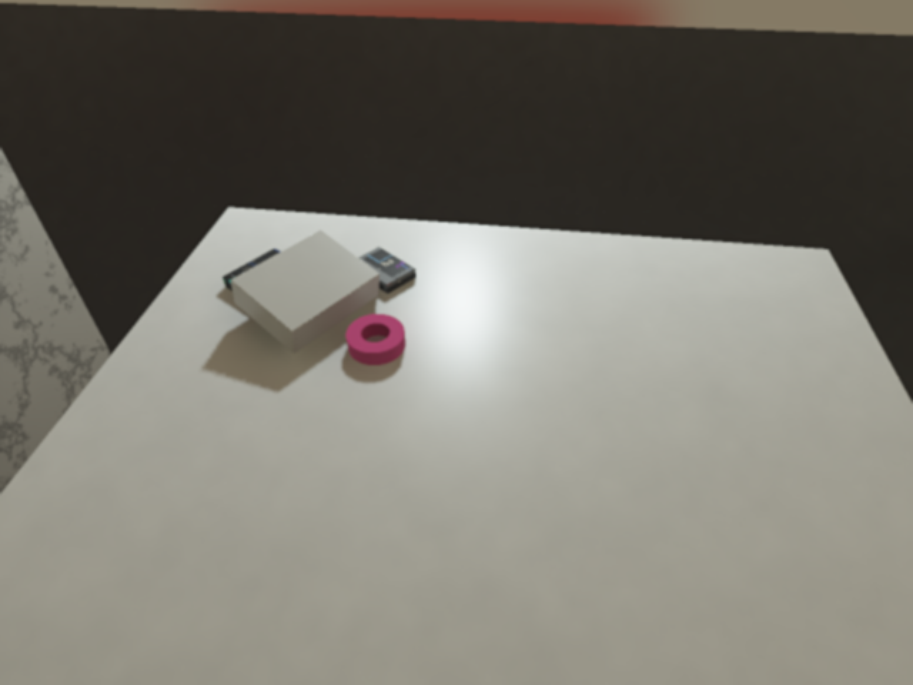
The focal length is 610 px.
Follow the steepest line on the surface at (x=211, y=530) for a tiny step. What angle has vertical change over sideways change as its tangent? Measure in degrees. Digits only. 0
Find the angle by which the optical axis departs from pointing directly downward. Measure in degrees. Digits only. 47
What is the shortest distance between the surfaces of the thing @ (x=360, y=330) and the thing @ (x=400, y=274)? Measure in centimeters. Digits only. 5.9
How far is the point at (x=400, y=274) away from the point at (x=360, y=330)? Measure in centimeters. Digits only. 11.4
